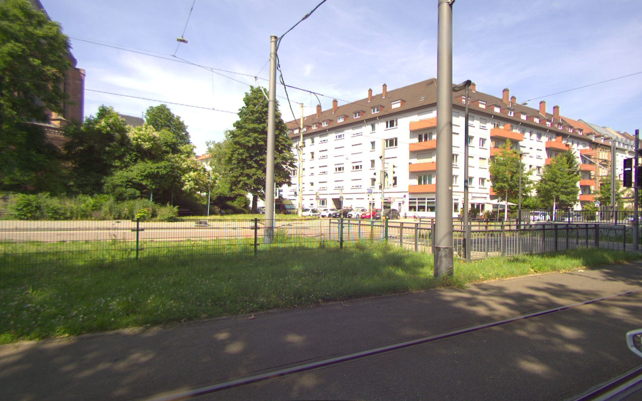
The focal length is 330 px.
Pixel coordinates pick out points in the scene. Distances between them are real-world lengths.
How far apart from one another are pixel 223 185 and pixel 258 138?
699 centimetres

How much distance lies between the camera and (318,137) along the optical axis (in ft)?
206

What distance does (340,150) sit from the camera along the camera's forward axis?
2304 inches

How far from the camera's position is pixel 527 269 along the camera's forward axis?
7.55 m

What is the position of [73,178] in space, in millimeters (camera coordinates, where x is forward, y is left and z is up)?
(29535, 22439, 2101)

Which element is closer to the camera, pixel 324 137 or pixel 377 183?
pixel 377 183

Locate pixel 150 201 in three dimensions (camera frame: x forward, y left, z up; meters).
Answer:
(29.49, 15.50, 0.13)

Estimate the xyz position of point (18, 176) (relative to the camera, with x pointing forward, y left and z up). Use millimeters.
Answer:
(25598, 23742, 1974)

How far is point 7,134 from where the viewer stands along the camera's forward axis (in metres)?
25.5

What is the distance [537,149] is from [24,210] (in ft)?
227

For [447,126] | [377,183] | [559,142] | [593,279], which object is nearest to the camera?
[447,126]

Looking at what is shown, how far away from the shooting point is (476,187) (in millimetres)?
48935

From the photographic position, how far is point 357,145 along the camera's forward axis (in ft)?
183

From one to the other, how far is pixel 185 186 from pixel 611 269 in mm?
30336

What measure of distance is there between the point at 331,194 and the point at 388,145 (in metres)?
14.4

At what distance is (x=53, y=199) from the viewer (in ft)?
80.3

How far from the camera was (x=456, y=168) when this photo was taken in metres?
46.6

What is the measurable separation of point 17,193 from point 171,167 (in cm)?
1086

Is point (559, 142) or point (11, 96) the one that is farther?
point (559, 142)

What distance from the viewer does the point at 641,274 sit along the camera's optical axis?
7.52 metres

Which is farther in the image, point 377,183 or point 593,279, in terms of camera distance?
point 377,183

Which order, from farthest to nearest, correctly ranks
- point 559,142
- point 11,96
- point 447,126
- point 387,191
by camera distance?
1. point 559,142
2. point 387,191
3. point 11,96
4. point 447,126

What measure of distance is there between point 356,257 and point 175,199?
29.7 meters
